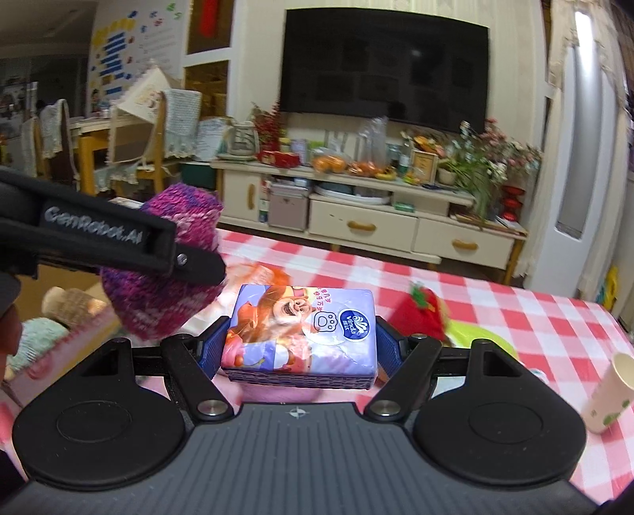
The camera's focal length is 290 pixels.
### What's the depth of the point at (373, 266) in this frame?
48.6 cm.

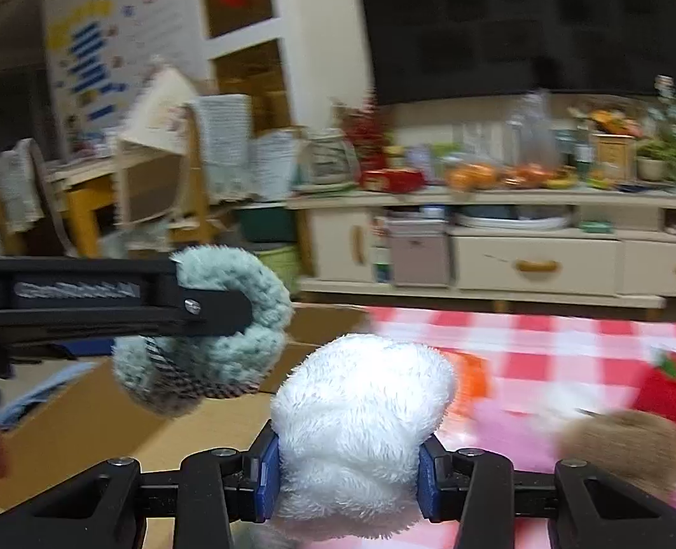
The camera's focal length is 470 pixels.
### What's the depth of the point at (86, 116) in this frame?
251.2 cm.

